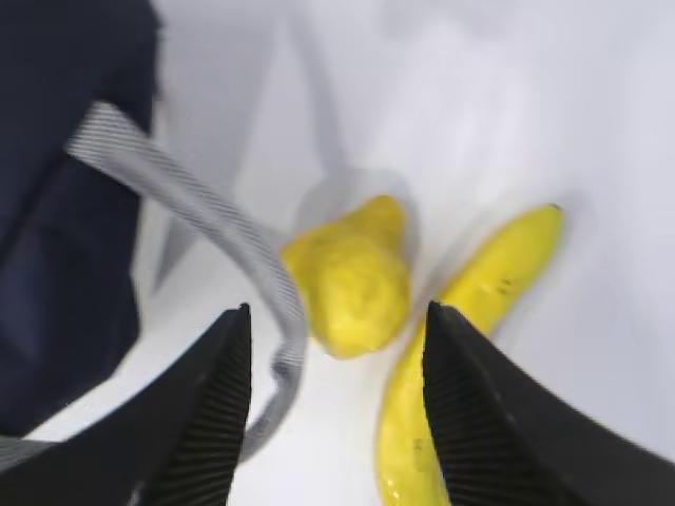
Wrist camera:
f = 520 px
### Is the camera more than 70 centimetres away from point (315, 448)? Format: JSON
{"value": false}

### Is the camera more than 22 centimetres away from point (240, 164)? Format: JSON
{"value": true}

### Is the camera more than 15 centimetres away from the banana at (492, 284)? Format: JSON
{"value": true}

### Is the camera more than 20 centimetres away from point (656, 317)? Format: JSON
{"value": true}

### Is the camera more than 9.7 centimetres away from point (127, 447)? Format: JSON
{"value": false}

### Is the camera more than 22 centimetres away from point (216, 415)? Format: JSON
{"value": false}

